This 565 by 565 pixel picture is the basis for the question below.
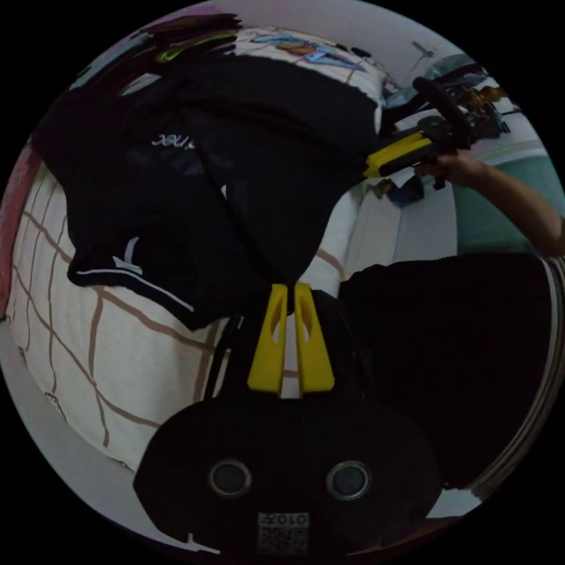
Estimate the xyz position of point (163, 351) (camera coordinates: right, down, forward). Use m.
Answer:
(-0.175, 0.099, 0.196)

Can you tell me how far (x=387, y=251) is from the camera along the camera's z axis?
127.8 cm

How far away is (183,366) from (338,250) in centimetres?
29.6

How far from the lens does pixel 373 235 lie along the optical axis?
48.34 inches

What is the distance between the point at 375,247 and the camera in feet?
4.043

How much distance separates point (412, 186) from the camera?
1091 millimetres

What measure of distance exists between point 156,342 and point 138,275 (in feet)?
0.331

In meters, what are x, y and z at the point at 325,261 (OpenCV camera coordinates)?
(0.065, -0.032, 0.252)

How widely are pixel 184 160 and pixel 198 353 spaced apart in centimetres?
29.5

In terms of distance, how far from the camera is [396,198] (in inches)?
48.97

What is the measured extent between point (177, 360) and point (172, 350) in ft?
0.051

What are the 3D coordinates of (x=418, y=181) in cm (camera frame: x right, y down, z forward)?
(126.3, -95.6, 107.3)

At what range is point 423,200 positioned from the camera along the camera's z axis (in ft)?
3.810

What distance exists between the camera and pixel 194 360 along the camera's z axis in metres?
0.204

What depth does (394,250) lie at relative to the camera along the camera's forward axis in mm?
1301

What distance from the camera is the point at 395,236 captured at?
1.309 metres
